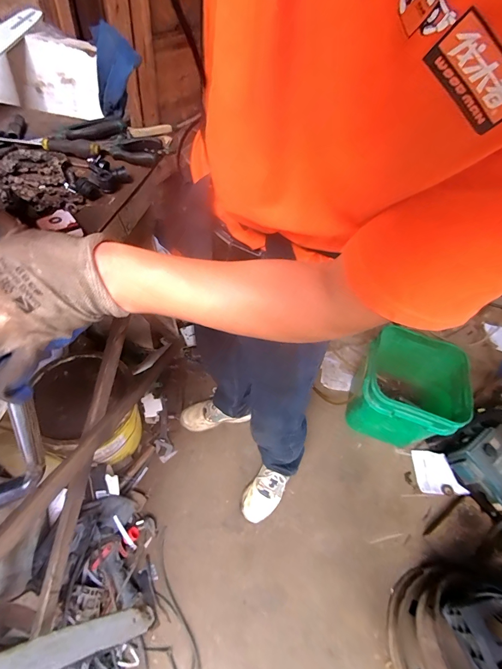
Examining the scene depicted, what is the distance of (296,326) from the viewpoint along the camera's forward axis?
28.8 cm

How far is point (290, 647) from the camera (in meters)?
0.854

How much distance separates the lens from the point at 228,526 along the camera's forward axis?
1019mm

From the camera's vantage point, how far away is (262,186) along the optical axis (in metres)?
0.280

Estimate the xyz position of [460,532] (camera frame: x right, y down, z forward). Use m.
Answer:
(0.657, 0.621, 1.000)

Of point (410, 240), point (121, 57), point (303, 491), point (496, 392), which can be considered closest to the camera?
point (410, 240)

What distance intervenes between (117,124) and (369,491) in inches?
50.63

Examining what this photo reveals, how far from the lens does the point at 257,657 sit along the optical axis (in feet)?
2.730

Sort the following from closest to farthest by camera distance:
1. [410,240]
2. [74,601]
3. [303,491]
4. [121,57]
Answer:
[410,240], [121,57], [74,601], [303,491]

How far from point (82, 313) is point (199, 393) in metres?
1.025

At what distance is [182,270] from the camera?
0.930ft

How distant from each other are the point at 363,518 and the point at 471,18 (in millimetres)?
1217

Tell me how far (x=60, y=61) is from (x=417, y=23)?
79.1cm

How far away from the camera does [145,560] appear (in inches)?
36.35

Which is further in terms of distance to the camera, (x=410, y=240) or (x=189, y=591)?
(x=189, y=591)

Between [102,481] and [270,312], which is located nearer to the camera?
[270,312]

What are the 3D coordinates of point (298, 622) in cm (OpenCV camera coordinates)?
(13.4, 80.6, 89.2)

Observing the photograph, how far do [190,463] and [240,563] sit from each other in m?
0.338

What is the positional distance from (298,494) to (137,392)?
2.128ft

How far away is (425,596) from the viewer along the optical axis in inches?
33.63

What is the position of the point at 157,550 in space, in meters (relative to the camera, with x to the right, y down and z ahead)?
(-0.279, 0.642, 0.948)

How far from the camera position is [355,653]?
2.789ft

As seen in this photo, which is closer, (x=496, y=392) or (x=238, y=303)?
(x=238, y=303)
